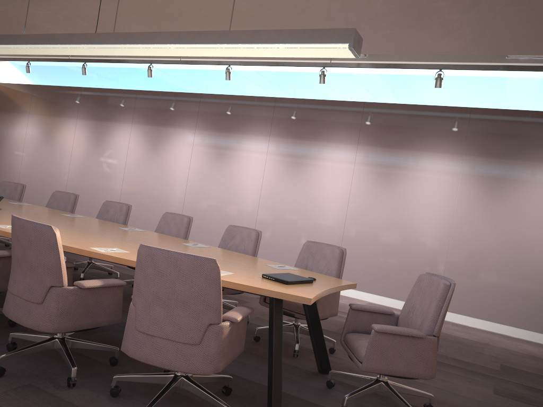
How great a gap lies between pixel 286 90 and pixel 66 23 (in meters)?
3.73

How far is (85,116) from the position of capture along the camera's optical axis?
9.99 metres

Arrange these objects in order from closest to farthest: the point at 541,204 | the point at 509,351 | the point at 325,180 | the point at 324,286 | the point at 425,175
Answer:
the point at 324,286, the point at 509,351, the point at 541,204, the point at 425,175, the point at 325,180

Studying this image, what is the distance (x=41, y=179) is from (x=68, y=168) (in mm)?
861

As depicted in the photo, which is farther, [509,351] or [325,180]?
[325,180]

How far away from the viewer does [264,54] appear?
11.9 ft

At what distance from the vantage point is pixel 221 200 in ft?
27.5

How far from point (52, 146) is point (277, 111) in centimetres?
547

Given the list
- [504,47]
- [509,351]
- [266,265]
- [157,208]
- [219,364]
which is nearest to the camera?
[219,364]

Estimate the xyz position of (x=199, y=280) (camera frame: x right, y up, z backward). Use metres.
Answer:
(-0.37, -0.40, -2.43)

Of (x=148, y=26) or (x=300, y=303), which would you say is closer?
(x=300, y=303)

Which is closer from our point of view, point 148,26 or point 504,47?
point 504,47

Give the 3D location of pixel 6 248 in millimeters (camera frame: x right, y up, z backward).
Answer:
(-3798, -649, -6729)

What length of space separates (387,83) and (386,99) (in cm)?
26

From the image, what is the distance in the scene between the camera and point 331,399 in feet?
10.6

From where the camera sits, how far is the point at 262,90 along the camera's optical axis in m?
8.54

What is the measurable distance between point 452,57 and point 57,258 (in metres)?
6.16

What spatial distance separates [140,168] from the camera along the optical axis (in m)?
9.24

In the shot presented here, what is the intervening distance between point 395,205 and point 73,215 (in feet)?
14.6

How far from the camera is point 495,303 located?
639 cm

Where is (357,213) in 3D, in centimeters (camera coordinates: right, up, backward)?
(134, -15, -729)

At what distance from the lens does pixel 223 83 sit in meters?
8.91

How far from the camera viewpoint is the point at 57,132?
33.9ft
